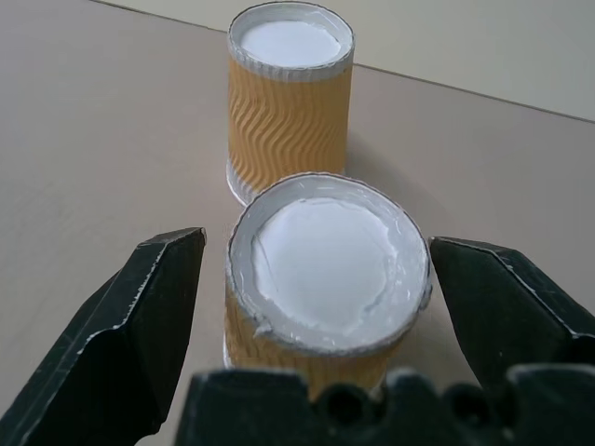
Tell me the distance between the camera and point column 147, row 322. I need it in inches. Reply in plain English.
Answer: Estimated at 2.5 inches.
Which is farther from the spot the photo was taken from, point column 309, row 167 or point column 398, row 320? Reply in plain English.
Answer: My answer is point column 309, row 167.
Identify the one closer to the camera: point column 389, row 354 or point column 557, row 130. Reply in plain English.
Answer: point column 389, row 354
From the camera's point of view, is point column 408, row 254 or point column 561, row 358 farther away? Reply in plain English.
Answer: Probably point column 408, row 254.
